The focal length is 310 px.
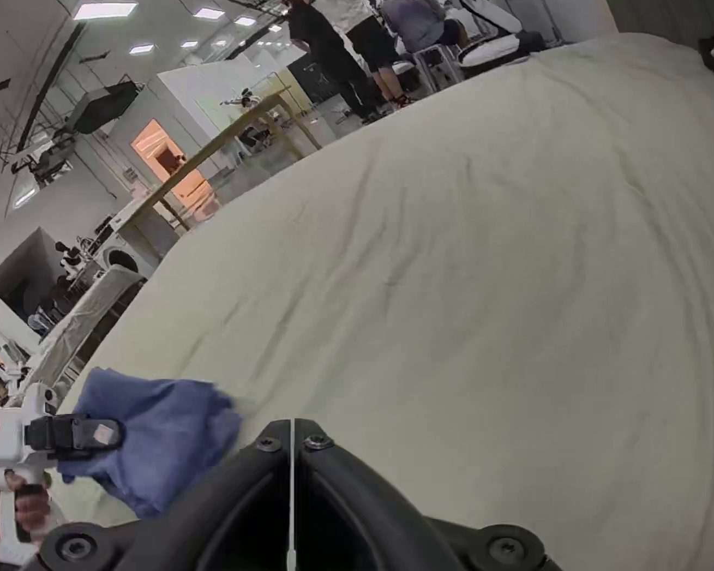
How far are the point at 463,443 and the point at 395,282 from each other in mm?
177

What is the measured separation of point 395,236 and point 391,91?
2.894m

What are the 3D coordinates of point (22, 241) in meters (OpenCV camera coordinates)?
(-6.979, -1.031, 3.805)

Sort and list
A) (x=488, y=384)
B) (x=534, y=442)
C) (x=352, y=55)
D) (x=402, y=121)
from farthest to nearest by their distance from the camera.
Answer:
(x=352, y=55) > (x=402, y=121) > (x=488, y=384) > (x=534, y=442)

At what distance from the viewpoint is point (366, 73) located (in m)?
2.581

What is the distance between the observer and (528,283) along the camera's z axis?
235mm

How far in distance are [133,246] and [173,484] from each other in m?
2.750

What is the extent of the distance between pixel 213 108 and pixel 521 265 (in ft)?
26.502

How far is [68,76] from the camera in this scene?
12.952 ft

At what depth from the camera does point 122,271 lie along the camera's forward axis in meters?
1.722

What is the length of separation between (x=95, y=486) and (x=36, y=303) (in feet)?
25.769

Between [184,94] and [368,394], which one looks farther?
[184,94]

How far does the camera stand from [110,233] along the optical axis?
214.8 cm

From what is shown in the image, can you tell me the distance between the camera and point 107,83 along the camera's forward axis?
4.775 meters

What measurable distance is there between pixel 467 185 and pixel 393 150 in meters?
0.288

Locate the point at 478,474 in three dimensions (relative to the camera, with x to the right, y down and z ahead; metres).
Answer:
(0.078, 0.110, 0.157)

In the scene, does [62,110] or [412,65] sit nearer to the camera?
[412,65]

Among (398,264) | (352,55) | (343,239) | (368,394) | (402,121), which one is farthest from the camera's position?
(352,55)

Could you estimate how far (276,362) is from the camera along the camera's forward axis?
12.40 inches

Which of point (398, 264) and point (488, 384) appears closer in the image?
point (488, 384)

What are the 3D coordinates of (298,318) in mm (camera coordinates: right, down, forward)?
(-67, 39, 352)

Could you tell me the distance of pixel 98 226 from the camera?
217.97 inches

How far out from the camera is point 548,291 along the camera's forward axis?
22.0cm
